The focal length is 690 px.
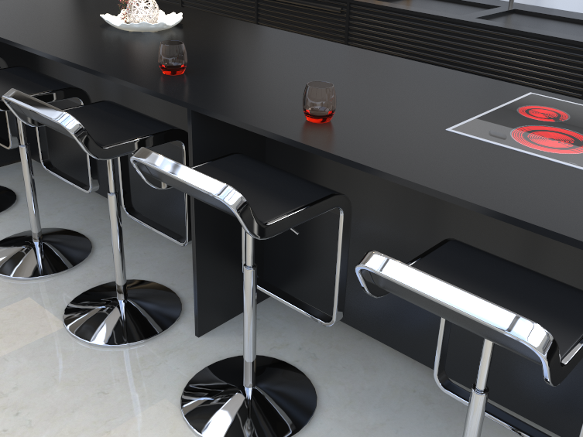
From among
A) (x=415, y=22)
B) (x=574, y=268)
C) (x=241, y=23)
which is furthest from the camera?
(x=415, y=22)

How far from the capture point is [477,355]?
204 centimetres

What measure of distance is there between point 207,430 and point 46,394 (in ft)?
1.76

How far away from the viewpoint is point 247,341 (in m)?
2.04

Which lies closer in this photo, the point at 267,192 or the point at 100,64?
the point at 267,192

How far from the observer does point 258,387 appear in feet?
6.98

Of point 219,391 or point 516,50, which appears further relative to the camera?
point 516,50

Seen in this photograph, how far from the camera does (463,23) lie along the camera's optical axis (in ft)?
11.4

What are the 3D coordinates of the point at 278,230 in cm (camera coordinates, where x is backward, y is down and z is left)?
(-166, 3, 3)

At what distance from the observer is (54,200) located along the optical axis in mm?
3387

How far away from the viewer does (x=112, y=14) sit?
3237 mm

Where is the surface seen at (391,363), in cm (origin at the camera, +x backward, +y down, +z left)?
(-234, 49, -34)

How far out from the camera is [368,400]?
2.18 meters

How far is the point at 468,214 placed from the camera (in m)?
1.90

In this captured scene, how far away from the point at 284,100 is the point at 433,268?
34.2 inches

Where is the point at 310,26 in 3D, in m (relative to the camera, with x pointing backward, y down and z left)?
(-4.19, -1.18, -0.12)

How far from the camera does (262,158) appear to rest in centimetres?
238

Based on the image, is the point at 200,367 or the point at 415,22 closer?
the point at 200,367

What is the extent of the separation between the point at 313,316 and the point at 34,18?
1.96 metres

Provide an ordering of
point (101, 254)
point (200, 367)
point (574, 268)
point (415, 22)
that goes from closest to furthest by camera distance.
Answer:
point (574, 268), point (200, 367), point (101, 254), point (415, 22)

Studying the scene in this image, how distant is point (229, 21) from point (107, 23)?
55 cm

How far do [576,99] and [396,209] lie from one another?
2.50 ft

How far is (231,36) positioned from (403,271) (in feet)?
6.34
